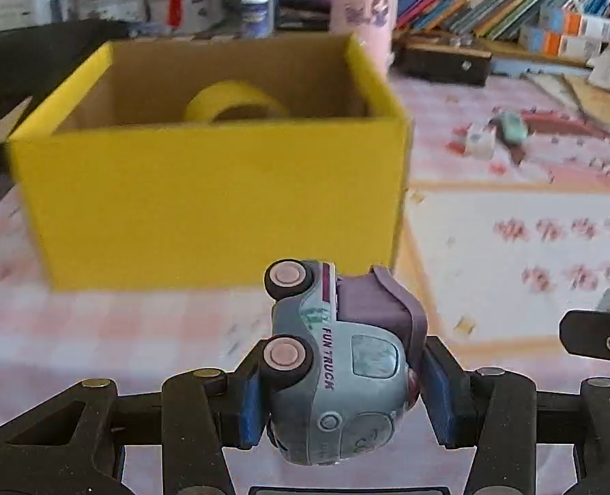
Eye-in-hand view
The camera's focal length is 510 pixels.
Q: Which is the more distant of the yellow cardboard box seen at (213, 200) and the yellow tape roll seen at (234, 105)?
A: The yellow tape roll
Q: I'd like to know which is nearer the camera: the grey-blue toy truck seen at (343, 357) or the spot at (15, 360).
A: The grey-blue toy truck seen at (343, 357)
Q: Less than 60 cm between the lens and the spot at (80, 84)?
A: Yes
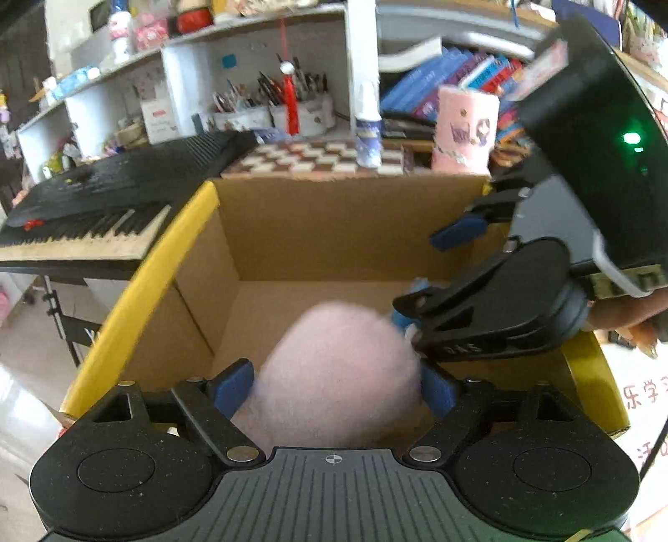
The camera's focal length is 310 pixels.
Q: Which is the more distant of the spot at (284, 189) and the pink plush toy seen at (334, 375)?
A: The spot at (284, 189)
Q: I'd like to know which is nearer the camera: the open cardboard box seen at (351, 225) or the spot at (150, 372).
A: The spot at (150, 372)
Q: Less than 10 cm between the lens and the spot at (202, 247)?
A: No
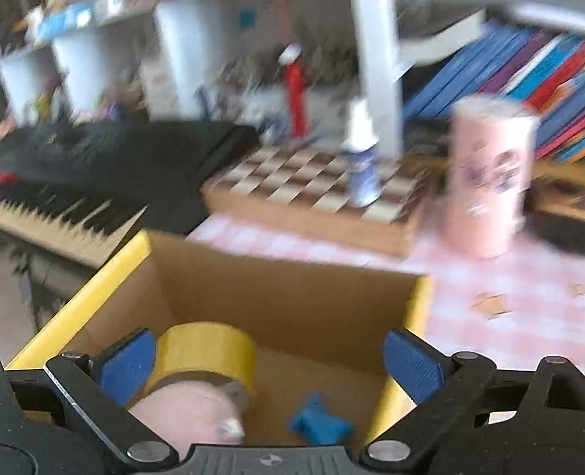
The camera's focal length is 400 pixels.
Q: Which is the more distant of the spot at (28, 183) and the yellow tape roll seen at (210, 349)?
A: The spot at (28, 183)
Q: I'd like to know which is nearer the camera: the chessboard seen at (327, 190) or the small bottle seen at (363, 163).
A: The small bottle
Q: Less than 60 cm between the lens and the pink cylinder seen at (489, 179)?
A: Yes
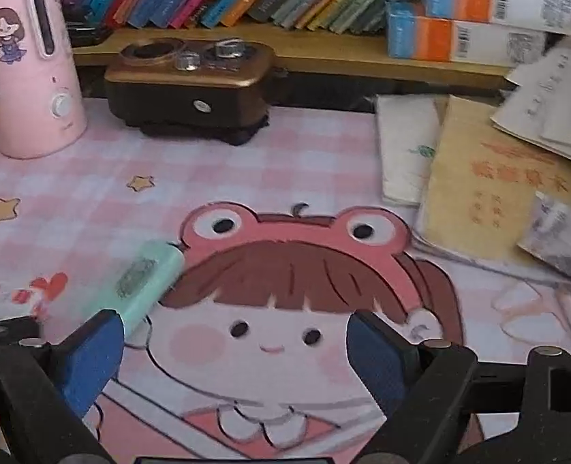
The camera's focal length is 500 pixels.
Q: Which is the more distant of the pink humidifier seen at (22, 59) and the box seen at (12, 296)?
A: The pink humidifier
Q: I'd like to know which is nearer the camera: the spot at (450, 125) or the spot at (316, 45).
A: The spot at (450, 125)
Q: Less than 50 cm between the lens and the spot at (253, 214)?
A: Yes
